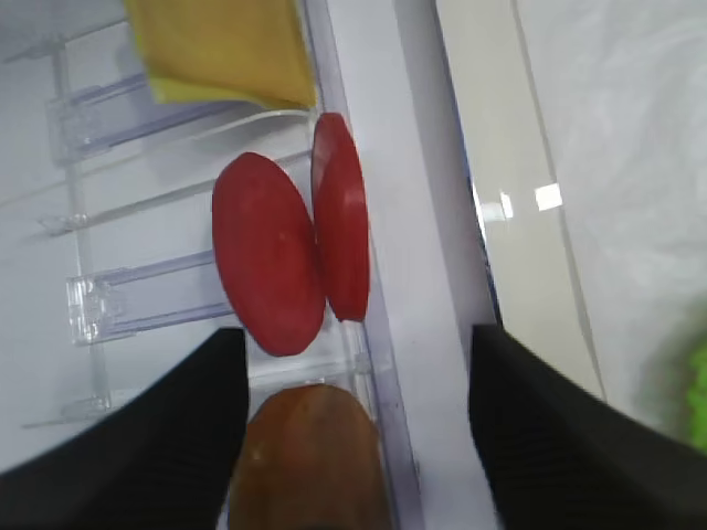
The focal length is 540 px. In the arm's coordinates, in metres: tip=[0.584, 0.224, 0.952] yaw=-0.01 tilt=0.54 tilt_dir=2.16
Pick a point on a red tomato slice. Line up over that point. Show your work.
Red tomato slice: pixel (263, 231)
Spot straight below the gripper: (448, 318)
Offset right in the image: about -0.063 m
Offset up in the image: about 0.037 m
Image right, in the arm's axes = (cos(yaw), sin(yaw)) = (cos(-0.01), sin(-0.01)) = (1.000, -0.010)
Image up, in the arm's axes = (-sin(yaw), cos(yaw)) = (0.010, 1.000)
Move = offset right * image right + offset up * image up = -0.063 * (1.000, -0.010) + 0.037 * (0.010, 1.000) = (-0.063, 0.038) m
Goal = tip + move = (0.584, 0.224) + (-0.063, 0.038) = (0.521, 0.262) m
Distance to move = sqrt((-0.063)^2 + 0.038^2) = 0.074 m
Lined up already (within 0.02 m)? 0.074 >= 0.02, so no
